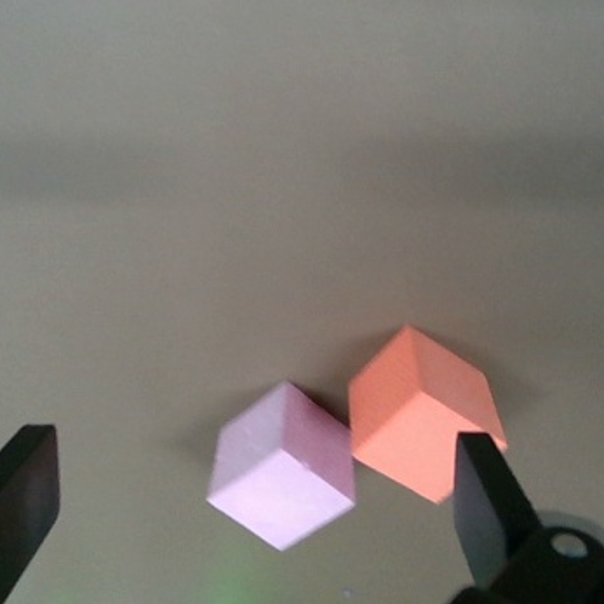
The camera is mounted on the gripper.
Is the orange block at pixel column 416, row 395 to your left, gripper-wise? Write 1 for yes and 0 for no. 0
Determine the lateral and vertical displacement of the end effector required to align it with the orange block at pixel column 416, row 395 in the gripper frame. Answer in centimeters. right by 7.2 centimeters, then down by 5.2 centimeters
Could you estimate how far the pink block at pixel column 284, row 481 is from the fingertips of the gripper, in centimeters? 24.0 centimeters
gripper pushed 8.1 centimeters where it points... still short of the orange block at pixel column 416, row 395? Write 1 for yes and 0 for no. 1
